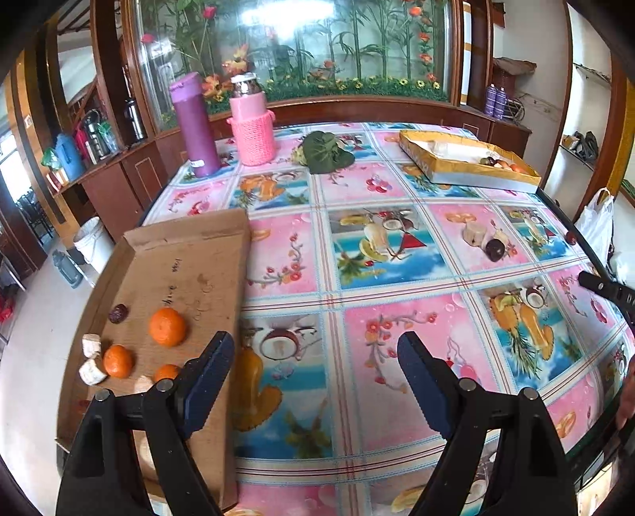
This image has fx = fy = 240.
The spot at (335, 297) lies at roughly 9.0in from the camera.
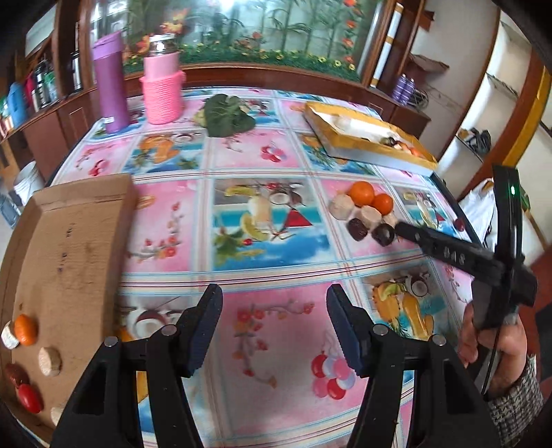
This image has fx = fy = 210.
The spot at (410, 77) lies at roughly 37.8in from the camera.
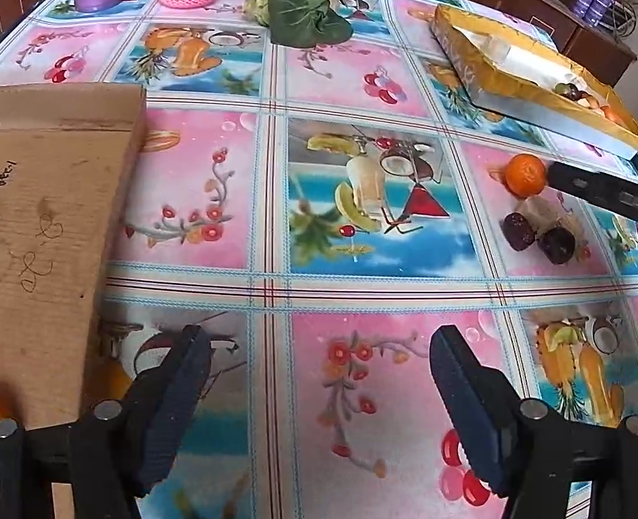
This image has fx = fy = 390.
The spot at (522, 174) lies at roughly 10.5in from the camera.
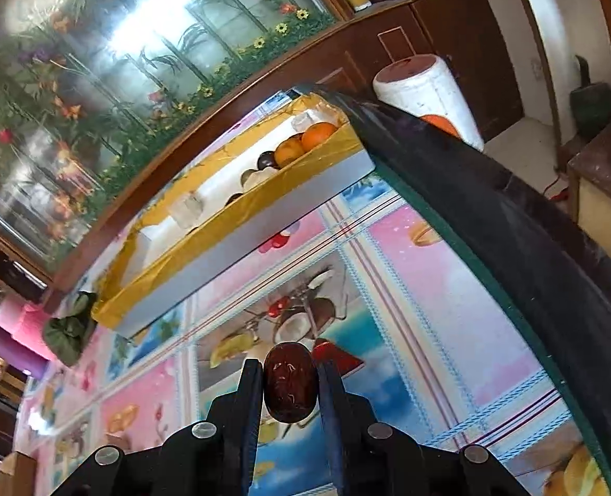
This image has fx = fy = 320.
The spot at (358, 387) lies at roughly 5.2in from the camera.
